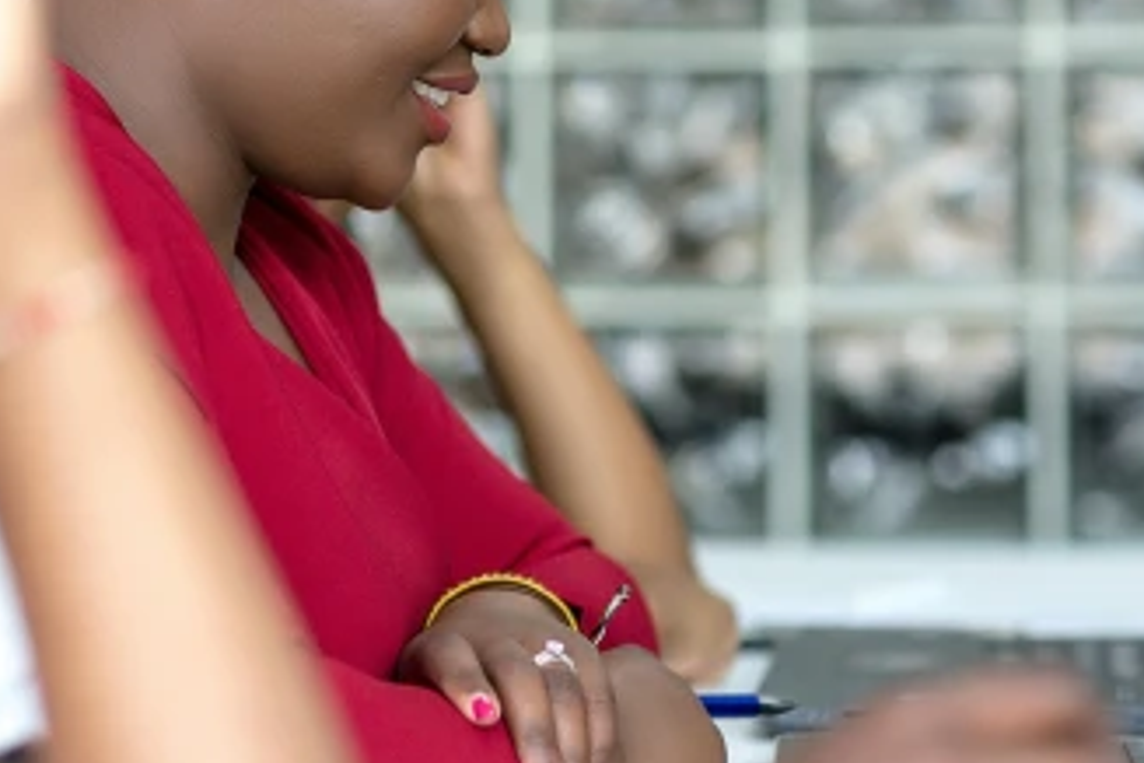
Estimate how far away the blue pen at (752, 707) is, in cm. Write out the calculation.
Opposite edges: (701, 705), (794, 705)
Actual size across the view: about 3.1 cm
Apparent size = 794 - 701 = 93 px
Focal length: about 6440 px
Distance from the camera = focal length * actual size / apparent size = 6440 * 3.1 / 93 = 214.7 cm
